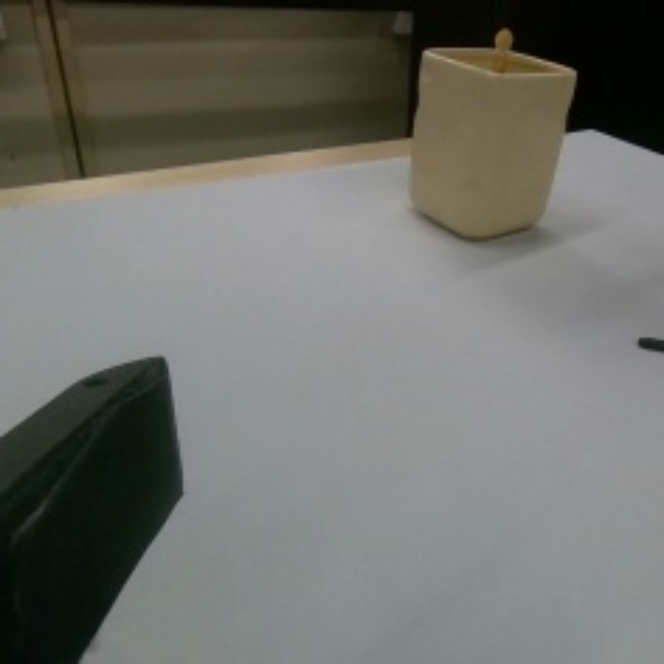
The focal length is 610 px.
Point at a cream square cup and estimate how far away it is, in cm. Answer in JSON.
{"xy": [488, 130], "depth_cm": 37.3}
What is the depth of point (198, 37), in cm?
141.8
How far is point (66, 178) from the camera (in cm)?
137.6
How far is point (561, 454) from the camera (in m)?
0.252
